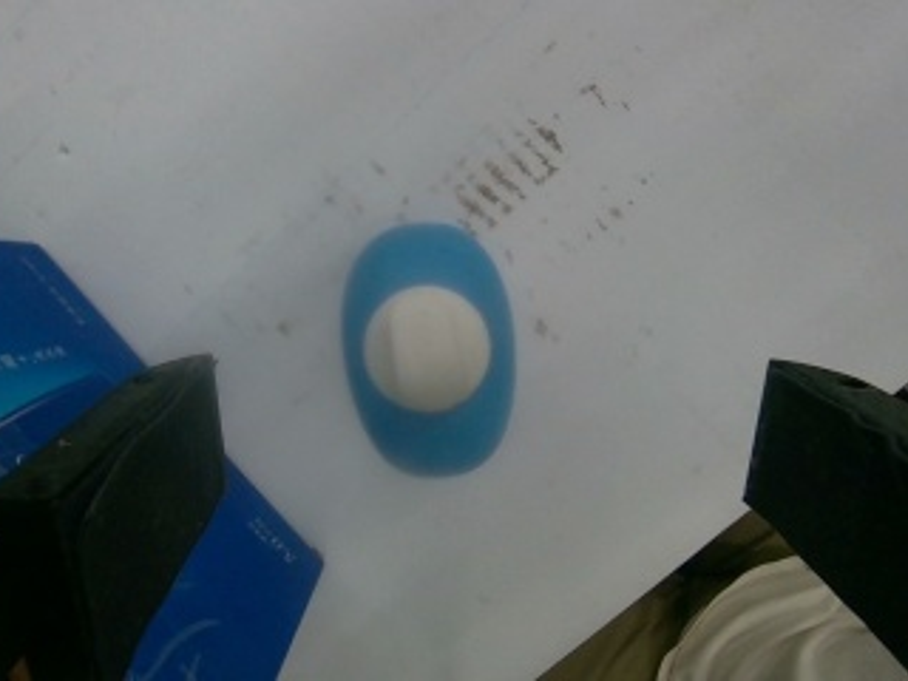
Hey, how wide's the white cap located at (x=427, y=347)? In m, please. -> around 0.032 m
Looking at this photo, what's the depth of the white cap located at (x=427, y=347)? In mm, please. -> around 155 mm
